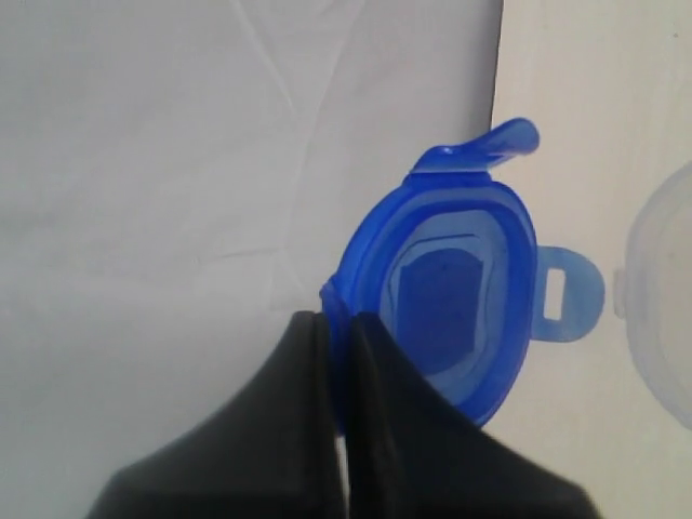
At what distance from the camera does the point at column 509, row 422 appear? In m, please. 0.428
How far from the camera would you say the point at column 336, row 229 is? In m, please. 0.427
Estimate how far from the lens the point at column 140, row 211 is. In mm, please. 363
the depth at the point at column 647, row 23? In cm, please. 34.6
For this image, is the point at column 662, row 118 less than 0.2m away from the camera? no
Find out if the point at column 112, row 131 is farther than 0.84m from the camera no
